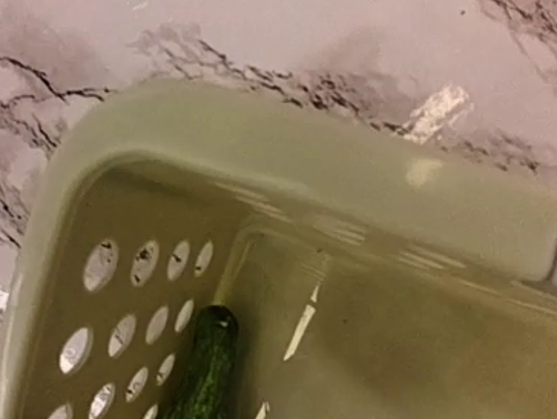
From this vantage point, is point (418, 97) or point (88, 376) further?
point (418, 97)

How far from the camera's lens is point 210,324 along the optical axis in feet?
0.424

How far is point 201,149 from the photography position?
0.063 metres

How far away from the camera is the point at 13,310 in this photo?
6.7 cm

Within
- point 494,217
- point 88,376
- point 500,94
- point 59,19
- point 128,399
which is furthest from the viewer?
point 59,19

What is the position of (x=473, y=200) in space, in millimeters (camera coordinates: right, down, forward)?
(22, -1, 57)

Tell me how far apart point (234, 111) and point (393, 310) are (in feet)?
0.296

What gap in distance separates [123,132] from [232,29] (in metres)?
0.096

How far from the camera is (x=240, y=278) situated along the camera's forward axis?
0.143 m

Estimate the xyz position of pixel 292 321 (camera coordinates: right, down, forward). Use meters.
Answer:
(0.004, 0.030, 0.141)

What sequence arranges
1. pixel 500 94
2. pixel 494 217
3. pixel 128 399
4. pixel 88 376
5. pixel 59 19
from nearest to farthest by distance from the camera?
1. pixel 494 217
2. pixel 88 376
3. pixel 128 399
4. pixel 500 94
5. pixel 59 19

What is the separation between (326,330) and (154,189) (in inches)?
2.85

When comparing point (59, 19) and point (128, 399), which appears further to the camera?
point (59, 19)

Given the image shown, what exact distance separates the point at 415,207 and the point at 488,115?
9.3 cm

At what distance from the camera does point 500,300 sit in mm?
132

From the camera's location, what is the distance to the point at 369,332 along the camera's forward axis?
0.137 meters

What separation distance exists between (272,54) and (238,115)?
9.1 cm

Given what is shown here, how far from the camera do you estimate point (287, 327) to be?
0.141m

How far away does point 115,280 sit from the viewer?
0.278 feet

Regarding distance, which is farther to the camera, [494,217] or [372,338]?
[372,338]

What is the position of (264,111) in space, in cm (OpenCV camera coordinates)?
(-0.2, -1.2, 6.2)

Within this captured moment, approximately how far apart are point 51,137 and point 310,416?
4.58 inches

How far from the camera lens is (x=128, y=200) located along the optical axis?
3.10 inches
